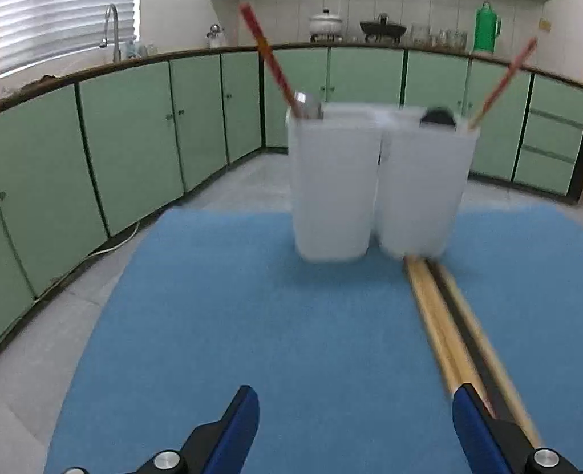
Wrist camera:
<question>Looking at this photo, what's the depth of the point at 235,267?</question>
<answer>12.0 inches</answer>
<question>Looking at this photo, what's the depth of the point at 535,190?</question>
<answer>67.9 inches</answer>
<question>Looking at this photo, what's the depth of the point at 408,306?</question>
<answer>9.7 inches</answer>
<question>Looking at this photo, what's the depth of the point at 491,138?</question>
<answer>68.5 inches</answer>
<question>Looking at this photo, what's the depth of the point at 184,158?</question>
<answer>67.4 inches</answer>
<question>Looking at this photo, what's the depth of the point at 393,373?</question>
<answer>7.6 inches</answer>
